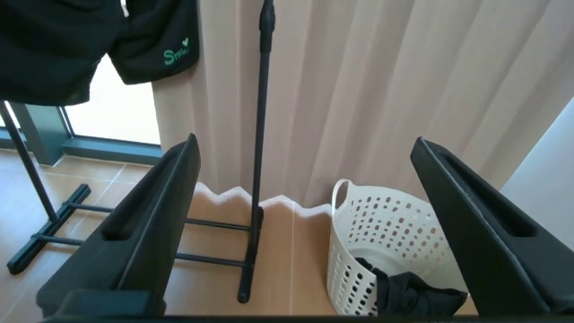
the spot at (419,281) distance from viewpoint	28 in.
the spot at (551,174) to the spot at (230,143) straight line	45 in.
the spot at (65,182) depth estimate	50 in.
